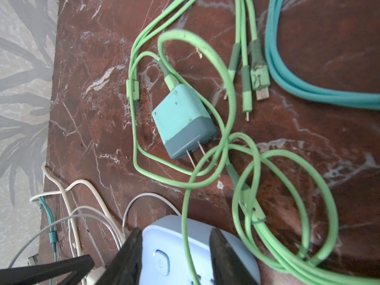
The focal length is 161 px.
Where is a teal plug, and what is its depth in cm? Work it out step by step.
Location: (181, 120)
Edges: (165, 97), (197, 148)
Apparent span = √((197 − 165)² + (148 − 97)²) = 60 px
Physical span ≈ 4.8 cm
Depth = focal length × physical span / apparent span = 161 × 4.8 / 60 = 12.9 cm
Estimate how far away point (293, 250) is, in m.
0.11
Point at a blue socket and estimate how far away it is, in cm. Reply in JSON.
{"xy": [200, 246], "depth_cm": 11.0}
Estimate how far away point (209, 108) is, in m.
0.14
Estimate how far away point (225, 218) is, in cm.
13.3
